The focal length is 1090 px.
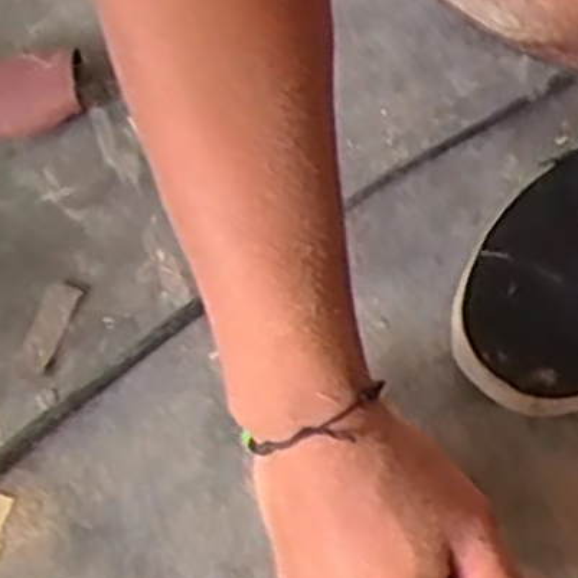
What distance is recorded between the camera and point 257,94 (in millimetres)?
367

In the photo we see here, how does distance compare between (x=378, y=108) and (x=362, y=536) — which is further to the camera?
(x=378, y=108)

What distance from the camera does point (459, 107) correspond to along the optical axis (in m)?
0.610

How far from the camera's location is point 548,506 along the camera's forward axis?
1.572 feet

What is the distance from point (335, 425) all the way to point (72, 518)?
0.167 meters

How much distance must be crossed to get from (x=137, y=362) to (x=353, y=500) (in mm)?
175

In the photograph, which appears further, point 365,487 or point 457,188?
point 457,188

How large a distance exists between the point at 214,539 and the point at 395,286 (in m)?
0.157

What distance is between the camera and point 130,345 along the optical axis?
0.545 metres

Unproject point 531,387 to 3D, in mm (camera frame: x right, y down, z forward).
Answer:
(109, 44, 488)

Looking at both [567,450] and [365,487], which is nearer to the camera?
[365,487]

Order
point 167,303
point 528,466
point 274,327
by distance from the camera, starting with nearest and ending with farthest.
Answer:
point 274,327
point 528,466
point 167,303

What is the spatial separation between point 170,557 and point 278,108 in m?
0.223

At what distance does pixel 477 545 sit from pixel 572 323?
0.426 feet

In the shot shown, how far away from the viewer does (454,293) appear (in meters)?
0.542

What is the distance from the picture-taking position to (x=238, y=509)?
506 mm

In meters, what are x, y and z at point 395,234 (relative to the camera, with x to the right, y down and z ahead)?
(0.056, -0.029, 0.574)

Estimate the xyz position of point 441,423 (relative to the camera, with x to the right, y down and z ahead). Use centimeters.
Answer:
(7.0, 6.2, 50.1)

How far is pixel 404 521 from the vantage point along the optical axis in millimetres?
395

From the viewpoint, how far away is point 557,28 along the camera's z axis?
237mm

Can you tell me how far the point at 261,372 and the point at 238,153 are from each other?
82 millimetres

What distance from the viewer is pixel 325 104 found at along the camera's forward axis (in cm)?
38.7

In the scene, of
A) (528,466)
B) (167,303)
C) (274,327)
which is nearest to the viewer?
(274,327)
